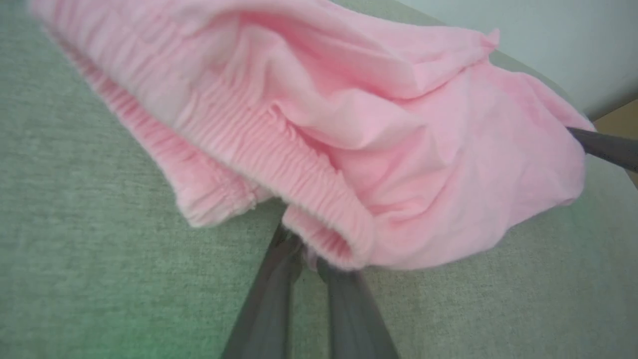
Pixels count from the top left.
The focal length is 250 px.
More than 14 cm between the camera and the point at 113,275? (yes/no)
no
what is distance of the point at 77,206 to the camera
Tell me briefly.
Looks like 7.9 cm.
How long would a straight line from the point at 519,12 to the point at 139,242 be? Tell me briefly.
Roughly 69.1 cm.
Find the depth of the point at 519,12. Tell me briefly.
Estimated at 46.3 cm.
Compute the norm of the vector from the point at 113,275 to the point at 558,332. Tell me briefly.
Looks like 23.3 cm.
